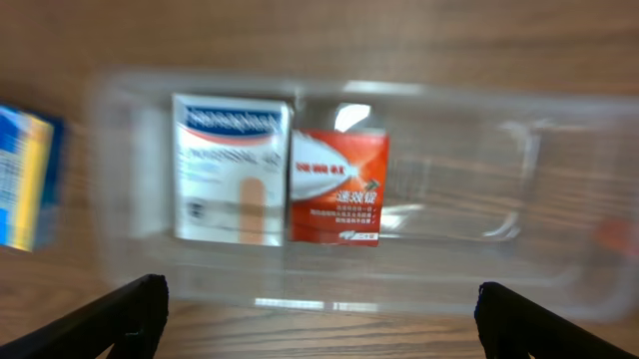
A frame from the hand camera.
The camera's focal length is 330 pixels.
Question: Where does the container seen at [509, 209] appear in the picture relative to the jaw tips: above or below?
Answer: Above.

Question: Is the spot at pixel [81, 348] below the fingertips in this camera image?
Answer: Yes.

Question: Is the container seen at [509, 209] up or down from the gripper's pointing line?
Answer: Down.

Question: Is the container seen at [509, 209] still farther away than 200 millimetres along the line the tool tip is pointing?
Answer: No.

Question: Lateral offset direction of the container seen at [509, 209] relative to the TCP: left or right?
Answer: right

